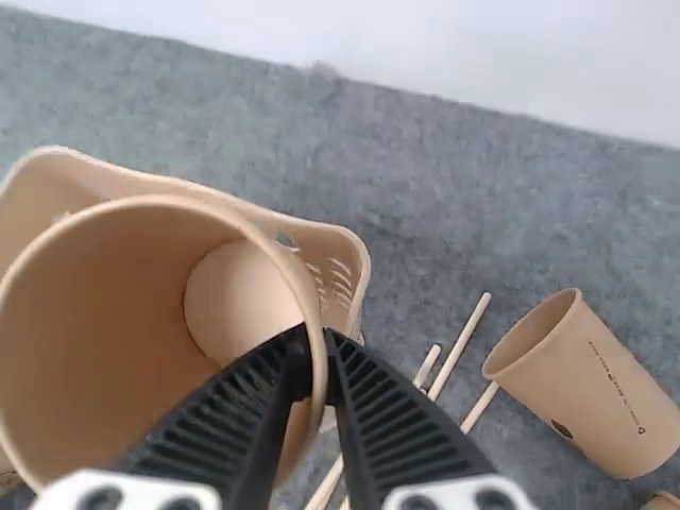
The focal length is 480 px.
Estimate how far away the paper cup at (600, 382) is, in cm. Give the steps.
True size ~ 5.8 cm
Edges: (552, 426), (632, 355)
Apparent size = sqrt((632 - 552)**2 + (426 - 355)**2) = 107 px
Distance from the camera = focal length * true size / apparent size = 480 * 5.8 / 107 = 26.0 cm
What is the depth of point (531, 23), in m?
0.311
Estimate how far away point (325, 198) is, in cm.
36.0
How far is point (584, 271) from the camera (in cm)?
33.3
